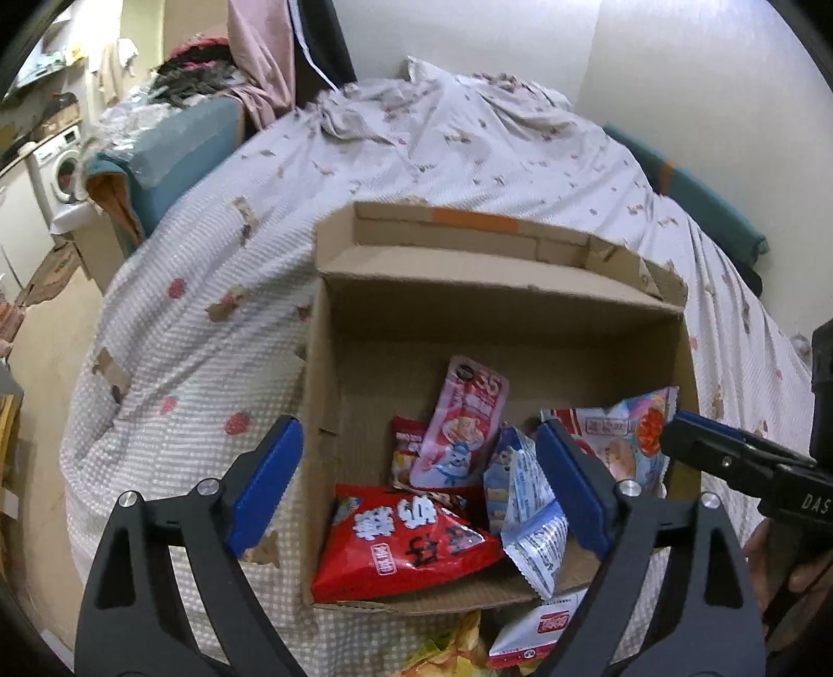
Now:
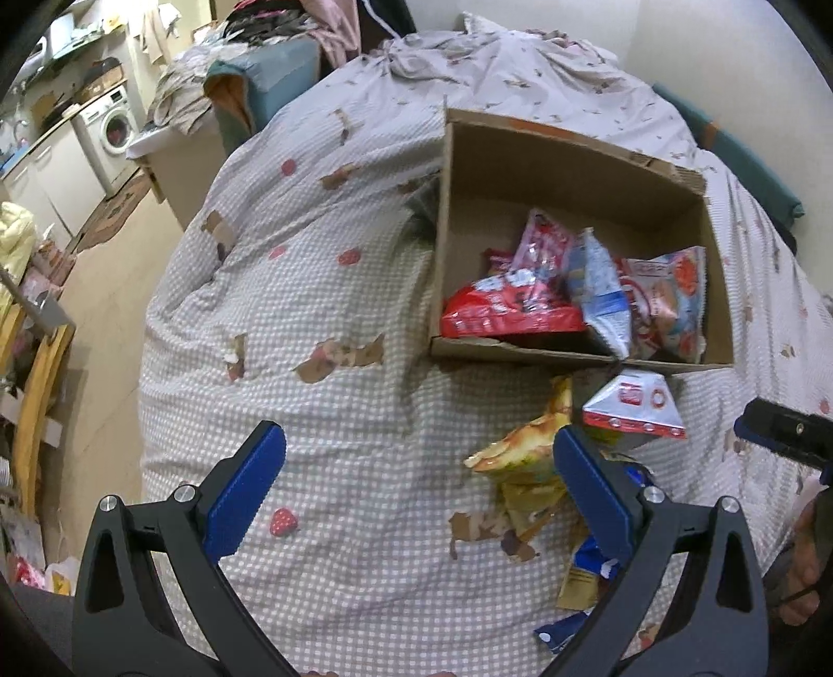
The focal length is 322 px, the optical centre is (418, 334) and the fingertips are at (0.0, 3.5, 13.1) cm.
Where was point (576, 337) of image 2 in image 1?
[493, 564]
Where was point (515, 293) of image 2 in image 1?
[409, 539]
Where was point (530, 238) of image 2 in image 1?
[449, 402]
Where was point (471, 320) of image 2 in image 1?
[351, 582]
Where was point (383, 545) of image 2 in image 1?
out of view
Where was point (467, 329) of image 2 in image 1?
[346, 592]
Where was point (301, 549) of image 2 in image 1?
out of view
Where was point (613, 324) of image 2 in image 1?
[540, 549]
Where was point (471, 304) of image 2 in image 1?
[351, 560]
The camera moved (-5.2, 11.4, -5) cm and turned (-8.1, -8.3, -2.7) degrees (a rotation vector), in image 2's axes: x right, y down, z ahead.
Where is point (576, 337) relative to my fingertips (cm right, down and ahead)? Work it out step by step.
Same point in image 1: (493, 564)
Lens distortion: too large to triangulate
Depth ~ 20.9 cm
Right of the camera ~ 11.3 cm
Down from the camera ~ 0.2 cm
Offset = (right, down, depth) - fingertips = (11.3, 0.2, 20.9) - (0.0, 3.5, 13.1) = (11.3, -3.3, 7.8) cm
Between the fingers? no
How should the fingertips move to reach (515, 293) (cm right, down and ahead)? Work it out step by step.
Same point in image 1: (409, 539)
Lens distortion: too large to triangulate
Depth ~ 20.7 cm
Right of the camera ~ 6.5 cm
Down from the camera ~ -2.7 cm
Offset = (right, down, depth) - fingertips = (6.5, -2.7, 20.7) - (0.0, 3.5, 13.1) = (6.5, -6.2, 7.6) cm
Between the fingers? no
